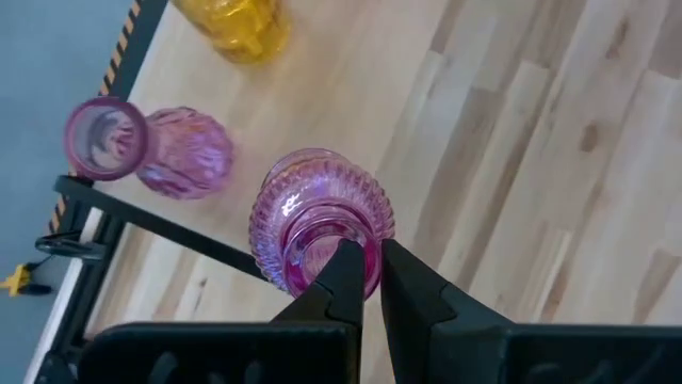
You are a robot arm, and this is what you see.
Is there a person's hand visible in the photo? No, there is not.
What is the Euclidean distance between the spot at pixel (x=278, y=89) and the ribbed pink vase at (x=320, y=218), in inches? About 6.9 inches apart.
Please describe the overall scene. The view looks down on a light wooden surface, with black gripper fingers extending from the bottom edge toward a textured pink glass vessel. Another pink glass vessel is to the left, and a yellow glass object is partly visible at the top. A dark frame with black and orange striped marking runs along the left side, beyond which a grey floor can be seen.
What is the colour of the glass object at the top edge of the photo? Yellow.
